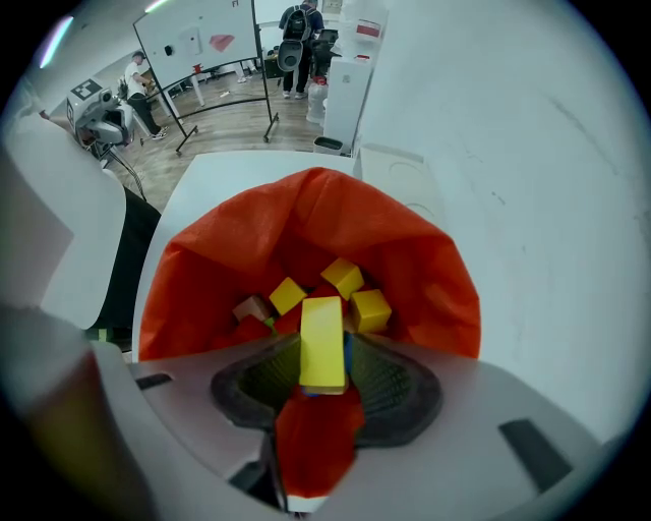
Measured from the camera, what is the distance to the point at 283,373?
0.076 meters

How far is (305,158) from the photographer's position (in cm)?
31.9

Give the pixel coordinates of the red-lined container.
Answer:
[420, 263]

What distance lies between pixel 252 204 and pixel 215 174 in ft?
1.136

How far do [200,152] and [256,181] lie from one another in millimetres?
1903

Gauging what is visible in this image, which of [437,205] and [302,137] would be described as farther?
[302,137]

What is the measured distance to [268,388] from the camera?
0.206ft

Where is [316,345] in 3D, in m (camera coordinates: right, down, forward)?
(-0.005, 0.063, 0.102)

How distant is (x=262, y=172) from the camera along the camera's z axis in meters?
0.300

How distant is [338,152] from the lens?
1.143 m

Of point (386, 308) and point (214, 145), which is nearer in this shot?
point (386, 308)

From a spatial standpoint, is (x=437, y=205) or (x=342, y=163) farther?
(x=342, y=163)

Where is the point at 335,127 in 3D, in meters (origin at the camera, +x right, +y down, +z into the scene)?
(0.096, -1.107, 1.077)

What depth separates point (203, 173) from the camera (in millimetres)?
295

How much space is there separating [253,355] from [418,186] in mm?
296

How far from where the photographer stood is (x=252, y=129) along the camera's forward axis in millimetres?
1396

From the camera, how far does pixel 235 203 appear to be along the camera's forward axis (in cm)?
8.0

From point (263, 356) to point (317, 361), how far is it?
0.049 meters
